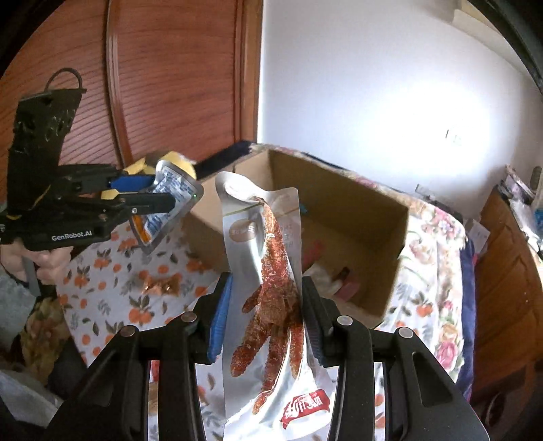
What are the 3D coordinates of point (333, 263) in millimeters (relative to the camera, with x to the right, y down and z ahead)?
(123, 71, 362)

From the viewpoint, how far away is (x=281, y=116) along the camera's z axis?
1.98 metres

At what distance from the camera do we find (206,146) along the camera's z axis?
3.380ft

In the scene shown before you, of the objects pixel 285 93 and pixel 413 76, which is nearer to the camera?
pixel 413 76

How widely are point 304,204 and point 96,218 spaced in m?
0.39

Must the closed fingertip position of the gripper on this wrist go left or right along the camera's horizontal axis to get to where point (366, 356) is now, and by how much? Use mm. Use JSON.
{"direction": "right", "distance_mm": 32}

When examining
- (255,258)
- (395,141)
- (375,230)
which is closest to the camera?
(255,258)

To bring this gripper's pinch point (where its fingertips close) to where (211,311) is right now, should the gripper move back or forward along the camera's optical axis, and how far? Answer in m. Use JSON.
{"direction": "back", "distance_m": 0.047}

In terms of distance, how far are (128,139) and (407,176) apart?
2069 mm

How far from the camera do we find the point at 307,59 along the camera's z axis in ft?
4.75

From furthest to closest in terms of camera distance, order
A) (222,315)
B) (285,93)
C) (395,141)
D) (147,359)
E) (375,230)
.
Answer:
(285,93), (395,141), (375,230), (222,315), (147,359)

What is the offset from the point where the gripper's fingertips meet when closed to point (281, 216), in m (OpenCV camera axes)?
(0.009, -0.042, 0.004)

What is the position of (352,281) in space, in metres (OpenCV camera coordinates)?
(0.145, 0.097, 0.323)

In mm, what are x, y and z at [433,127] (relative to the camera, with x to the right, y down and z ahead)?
(1396, -813, 1181)

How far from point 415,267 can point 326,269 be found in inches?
23.40

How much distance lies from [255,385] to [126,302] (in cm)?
30.3

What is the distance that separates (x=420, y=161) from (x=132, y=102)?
206.7cm

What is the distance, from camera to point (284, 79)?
1698mm

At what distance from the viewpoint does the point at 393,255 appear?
26.1 centimetres

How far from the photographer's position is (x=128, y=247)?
358 millimetres

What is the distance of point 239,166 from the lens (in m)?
0.37

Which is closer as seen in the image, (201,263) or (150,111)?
(201,263)

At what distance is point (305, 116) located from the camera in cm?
184.5

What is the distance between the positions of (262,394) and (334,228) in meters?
0.38

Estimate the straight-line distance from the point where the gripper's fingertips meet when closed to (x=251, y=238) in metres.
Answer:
0.03

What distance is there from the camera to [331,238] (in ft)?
1.34

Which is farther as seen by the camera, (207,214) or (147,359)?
(207,214)
